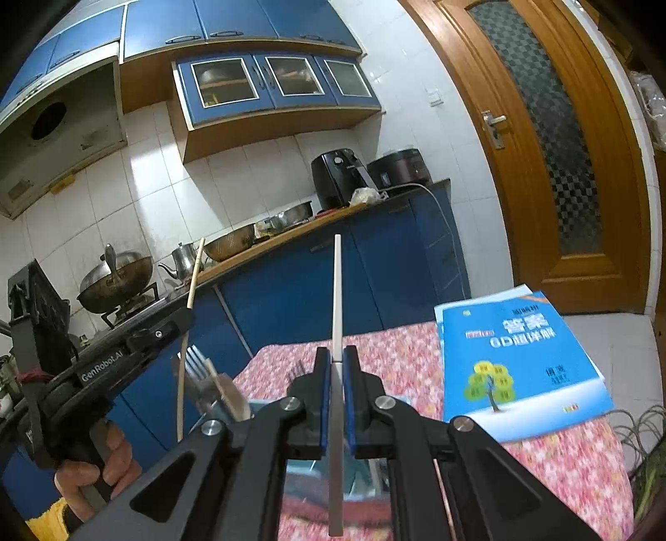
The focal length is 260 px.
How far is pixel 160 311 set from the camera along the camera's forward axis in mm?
498

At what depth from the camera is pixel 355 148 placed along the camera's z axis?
1.50 metres

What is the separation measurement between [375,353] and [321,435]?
0.34m

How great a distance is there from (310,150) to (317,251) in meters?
0.87

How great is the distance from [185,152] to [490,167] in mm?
1397

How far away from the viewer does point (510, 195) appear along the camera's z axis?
2.942ft

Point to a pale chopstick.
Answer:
(336, 291)

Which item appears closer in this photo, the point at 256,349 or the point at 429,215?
the point at 256,349

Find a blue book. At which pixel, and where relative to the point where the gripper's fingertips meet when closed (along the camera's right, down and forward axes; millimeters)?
[516, 366], offset (216, 54, 108)

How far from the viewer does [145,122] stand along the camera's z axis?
77.2 cm

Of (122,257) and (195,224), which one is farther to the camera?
(195,224)

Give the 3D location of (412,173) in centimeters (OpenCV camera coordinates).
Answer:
(39.6, -58.4, 114.7)

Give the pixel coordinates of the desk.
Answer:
(540, 470)

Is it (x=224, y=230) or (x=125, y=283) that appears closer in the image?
(x=125, y=283)

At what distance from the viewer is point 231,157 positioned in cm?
105.8

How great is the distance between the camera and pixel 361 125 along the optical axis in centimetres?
140.6

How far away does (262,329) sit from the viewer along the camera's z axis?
67.3 centimetres

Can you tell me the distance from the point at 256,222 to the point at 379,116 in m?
1.00

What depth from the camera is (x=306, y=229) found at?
0.72 meters

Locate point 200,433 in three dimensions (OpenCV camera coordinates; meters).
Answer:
(-0.040, 0.044, 0.061)
